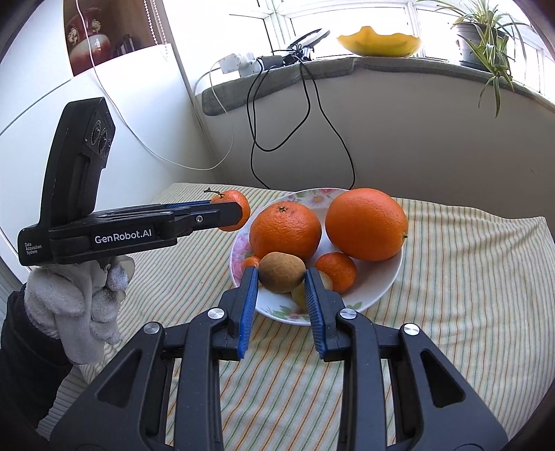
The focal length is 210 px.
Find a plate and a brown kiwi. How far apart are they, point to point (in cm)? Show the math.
Plate: at (376, 276), depth ≈ 17.1 cm
Brown kiwi: at (280, 271), depth ≈ 11.7 cm
Difference in the image plane ≈ 8.9 cm
Depth difference = 17.1 - 11.7 = 5.4 cm
Straight-line distance = sqrt(difference in the image plane^2 + depth difference^2) = sqrt(8.9^2 + 5.4^2) = 10.4 cm
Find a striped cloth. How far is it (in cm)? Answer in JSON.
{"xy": [274, 400], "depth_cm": 12.6}
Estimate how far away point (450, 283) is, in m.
0.157
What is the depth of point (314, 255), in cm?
22.9
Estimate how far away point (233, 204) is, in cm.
16.1
